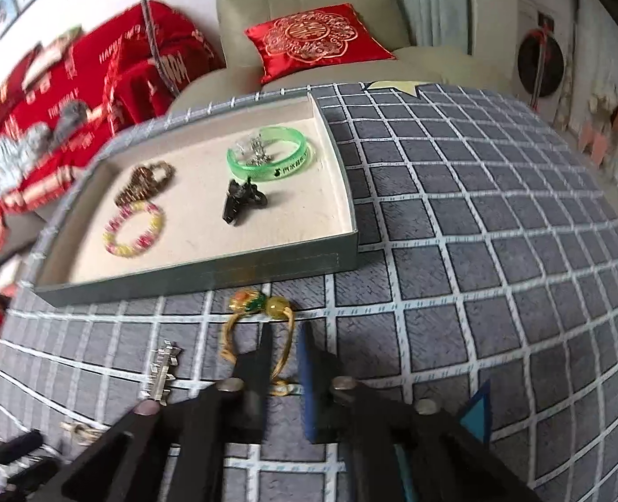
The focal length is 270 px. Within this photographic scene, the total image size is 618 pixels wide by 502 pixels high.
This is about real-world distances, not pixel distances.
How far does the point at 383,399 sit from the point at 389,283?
0.094 metres

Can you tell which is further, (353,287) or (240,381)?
(353,287)

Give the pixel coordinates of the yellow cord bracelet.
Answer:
[257, 336]

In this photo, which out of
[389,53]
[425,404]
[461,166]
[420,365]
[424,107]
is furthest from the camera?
[389,53]

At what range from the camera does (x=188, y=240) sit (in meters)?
0.198

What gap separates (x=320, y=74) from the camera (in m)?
0.626

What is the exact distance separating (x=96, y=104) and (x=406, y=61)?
1525mm

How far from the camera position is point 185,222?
0.210 m

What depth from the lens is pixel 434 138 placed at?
0.803ft

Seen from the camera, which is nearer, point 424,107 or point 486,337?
point 486,337

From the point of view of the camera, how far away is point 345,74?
1.977 feet

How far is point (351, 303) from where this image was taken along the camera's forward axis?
6.11 inches

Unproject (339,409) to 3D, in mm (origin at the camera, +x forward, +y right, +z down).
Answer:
(74, 10, 48)

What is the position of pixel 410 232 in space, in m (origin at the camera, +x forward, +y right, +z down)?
(0.180, 0.070, -0.013)

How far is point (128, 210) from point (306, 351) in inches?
9.14

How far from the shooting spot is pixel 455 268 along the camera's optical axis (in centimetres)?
15.8

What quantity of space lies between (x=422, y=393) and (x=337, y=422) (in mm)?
75

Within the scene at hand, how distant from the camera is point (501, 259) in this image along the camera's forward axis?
15.6 cm
